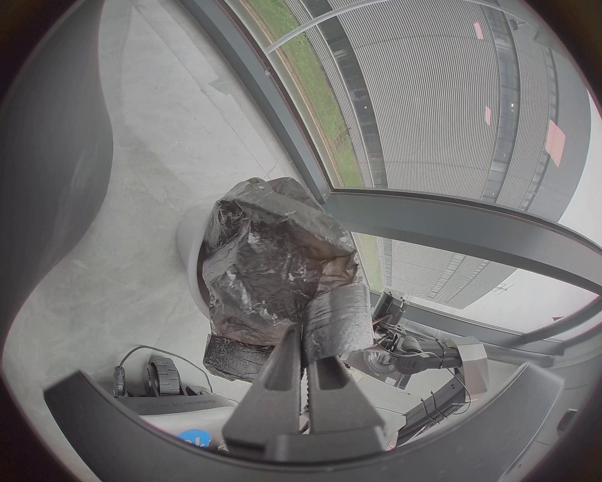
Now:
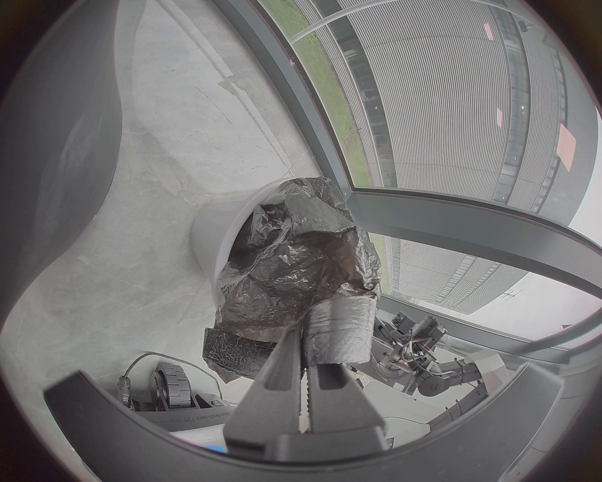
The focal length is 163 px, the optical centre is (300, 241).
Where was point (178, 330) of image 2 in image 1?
[168, 324]
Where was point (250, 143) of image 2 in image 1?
[229, 152]
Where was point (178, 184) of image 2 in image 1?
[164, 192]
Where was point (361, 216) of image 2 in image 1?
[342, 217]
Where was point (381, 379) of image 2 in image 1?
[373, 374]
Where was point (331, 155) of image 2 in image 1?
[308, 159]
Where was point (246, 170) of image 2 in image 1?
[225, 177]
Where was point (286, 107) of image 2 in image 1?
[263, 115]
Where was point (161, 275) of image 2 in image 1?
[151, 274]
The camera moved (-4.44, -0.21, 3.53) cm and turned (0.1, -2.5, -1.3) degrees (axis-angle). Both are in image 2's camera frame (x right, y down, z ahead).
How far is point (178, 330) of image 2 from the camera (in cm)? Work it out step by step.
In image 1: (168, 324)
Lens distortion: too large to triangulate
Depth ≈ 30.2 cm
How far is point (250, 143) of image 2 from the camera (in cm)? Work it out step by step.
In image 1: (229, 152)
Lens distortion: too large to triangulate
Depth ≈ 33.9 cm
